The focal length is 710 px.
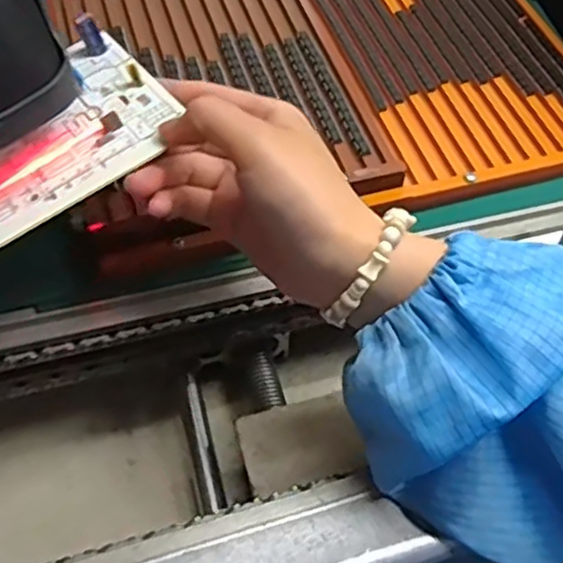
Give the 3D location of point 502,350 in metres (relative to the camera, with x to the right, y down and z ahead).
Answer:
(0.087, 0.027, 0.276)

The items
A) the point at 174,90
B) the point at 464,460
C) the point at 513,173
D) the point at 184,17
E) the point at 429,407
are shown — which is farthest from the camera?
the point at 184,17

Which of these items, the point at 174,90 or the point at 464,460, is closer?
the point at 464,460

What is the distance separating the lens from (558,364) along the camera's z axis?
275mm

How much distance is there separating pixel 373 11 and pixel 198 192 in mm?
273

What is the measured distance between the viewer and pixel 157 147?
0.325m

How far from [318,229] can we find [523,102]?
10.52 inches

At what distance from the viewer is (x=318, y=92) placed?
0.456 metres

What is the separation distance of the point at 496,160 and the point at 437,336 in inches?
8.20

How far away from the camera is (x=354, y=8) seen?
0.535 metres

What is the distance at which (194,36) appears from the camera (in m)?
0.488

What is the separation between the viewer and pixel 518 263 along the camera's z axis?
0.987 feet

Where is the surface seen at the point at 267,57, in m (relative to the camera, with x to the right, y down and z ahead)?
(-0.009, -0.154, 0.476)

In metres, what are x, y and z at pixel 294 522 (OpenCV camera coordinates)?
(0.007, 0.109, 0.330)

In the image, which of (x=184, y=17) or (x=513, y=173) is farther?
(x=184, y=17)

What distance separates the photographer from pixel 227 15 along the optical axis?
1.646ft

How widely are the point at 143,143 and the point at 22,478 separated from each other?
253mm

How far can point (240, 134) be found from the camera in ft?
0.975

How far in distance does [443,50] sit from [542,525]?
1.135 ft

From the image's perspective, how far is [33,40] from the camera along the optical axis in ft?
0.942

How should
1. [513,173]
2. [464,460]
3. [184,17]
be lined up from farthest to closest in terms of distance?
[184,17] → [513,173] → [464,460]

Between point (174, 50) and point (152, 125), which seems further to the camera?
point (174, 50)

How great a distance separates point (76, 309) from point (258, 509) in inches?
5.74
